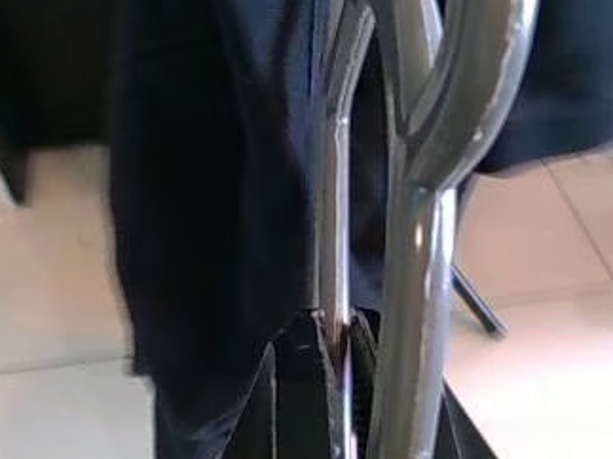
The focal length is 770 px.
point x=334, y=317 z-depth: 9.9 cm
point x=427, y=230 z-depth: 5.9 cm
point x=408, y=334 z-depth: 6.2 cm
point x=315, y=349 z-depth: 8.8 cm
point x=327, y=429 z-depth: 7.6 cm
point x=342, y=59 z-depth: 10.9 cm
